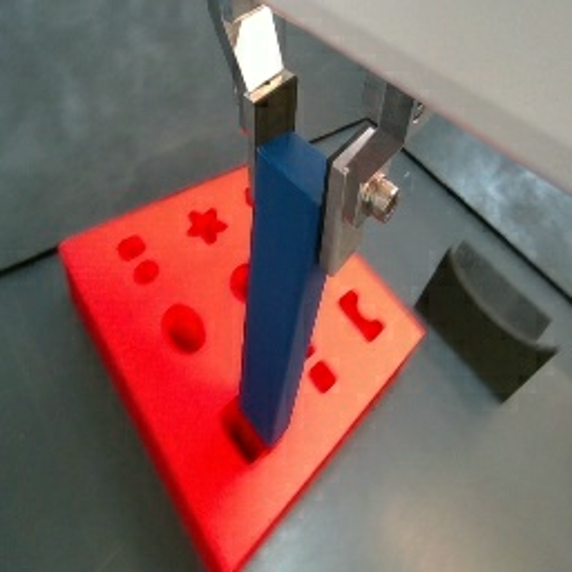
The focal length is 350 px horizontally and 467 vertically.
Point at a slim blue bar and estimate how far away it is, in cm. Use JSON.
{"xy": [287, 280], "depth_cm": 14.7}
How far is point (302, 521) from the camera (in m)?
0.262
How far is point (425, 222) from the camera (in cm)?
51.5
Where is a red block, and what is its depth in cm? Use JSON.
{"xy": [159, 289], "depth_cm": 28.1}
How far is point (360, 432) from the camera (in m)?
0.313
